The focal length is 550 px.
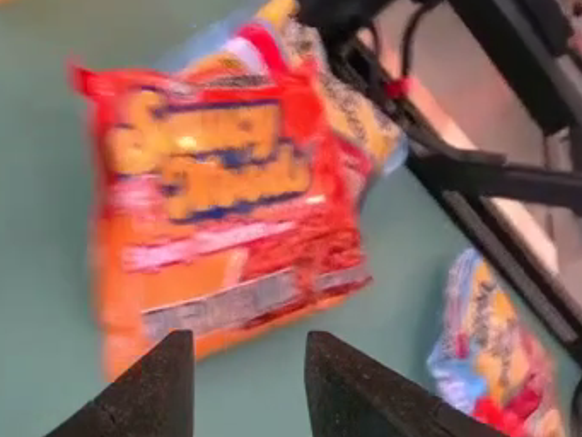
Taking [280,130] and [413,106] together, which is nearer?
[280,130]

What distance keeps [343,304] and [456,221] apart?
17.6 cm

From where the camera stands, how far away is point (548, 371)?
0.390 meters

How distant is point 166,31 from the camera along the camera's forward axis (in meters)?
0.305

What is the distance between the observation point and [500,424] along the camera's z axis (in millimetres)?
294

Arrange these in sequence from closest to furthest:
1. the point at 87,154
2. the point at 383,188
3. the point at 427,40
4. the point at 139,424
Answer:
the point at 139,424 → the point at 87,154 → the point at 383,188 → the point at 427,40

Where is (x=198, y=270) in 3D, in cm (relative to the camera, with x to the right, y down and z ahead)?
(-3.5, 1.9, 20.3)

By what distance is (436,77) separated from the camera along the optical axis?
589mm

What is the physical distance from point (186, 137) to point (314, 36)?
0.479 ft

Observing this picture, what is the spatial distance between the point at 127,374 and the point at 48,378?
0.112 m

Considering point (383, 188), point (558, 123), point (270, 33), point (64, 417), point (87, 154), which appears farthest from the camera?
point (558, 123)

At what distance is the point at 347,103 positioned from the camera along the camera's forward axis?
1.030 feet

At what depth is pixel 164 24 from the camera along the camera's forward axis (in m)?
0.306

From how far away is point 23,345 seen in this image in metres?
0.171

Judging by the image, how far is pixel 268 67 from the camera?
28.1cm

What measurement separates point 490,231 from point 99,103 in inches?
13.99

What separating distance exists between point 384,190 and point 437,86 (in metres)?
0.230

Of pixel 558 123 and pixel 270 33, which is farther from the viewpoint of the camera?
pixel 558 123

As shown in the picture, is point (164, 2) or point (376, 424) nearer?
point (376, 424)

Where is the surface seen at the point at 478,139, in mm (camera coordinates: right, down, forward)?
(185, -78, 600)

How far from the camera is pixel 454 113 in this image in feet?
1.897

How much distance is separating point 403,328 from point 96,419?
0.953 feet

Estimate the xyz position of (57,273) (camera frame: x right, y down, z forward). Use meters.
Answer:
(-0.086, 0.020, 0.192)
